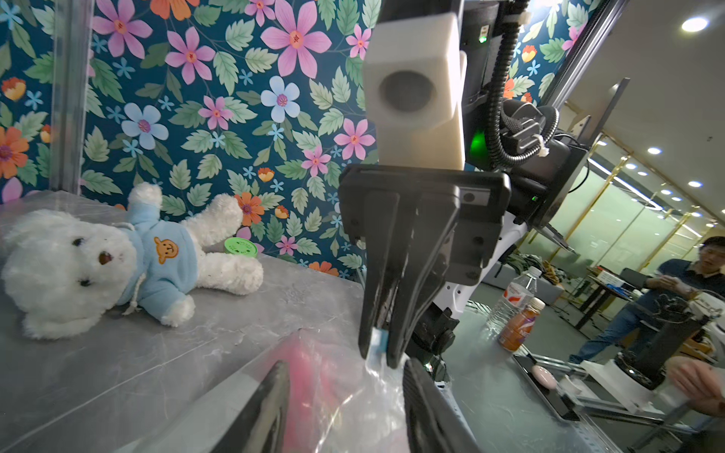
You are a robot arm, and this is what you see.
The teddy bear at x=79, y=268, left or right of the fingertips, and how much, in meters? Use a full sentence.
Taken left-right from the claw, the teddy bear at x=79, y=268 is located 0.32 meters left.
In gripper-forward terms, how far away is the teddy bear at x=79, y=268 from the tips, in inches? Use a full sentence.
The approach depth from the fingertips to the teddy bear at x=79, y=268 is about 7 inches.
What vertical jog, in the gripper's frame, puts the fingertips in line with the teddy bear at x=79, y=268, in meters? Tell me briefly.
Move the gripper 0.09 meters down.
